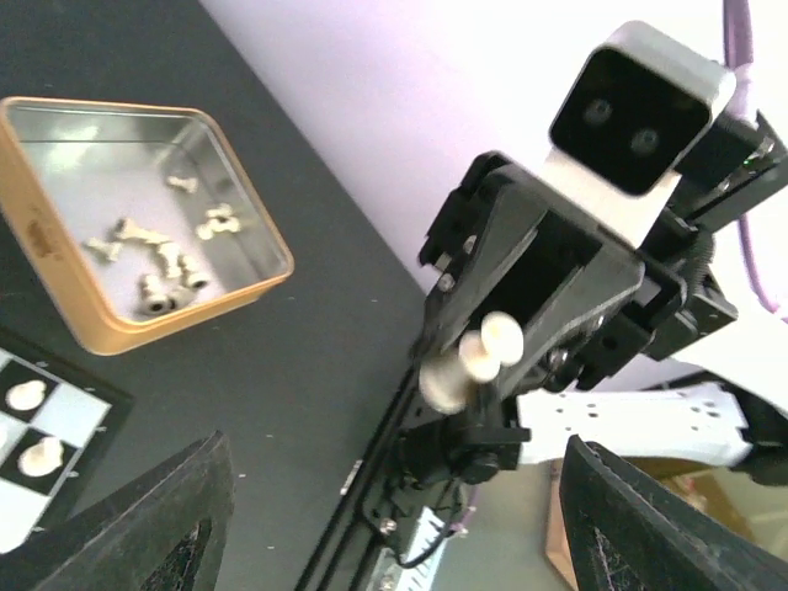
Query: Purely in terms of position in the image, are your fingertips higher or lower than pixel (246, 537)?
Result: In the image, the fingertips appear higher than pixel (246, 537).
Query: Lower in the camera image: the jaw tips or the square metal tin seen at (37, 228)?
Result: In the camera image, the jaw tips appear lower than the square metal tin seen at (37, 228).
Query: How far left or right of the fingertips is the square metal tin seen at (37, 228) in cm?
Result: The lateral move that lines the hand up with the square metal tin seen at (37, 228) is 24.9 centimetres to the left.
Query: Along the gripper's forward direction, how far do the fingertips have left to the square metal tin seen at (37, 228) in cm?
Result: The remaining forward travel before the fingers are even with the square metal tin seen at (37, 228) is 24.0 centimetres.
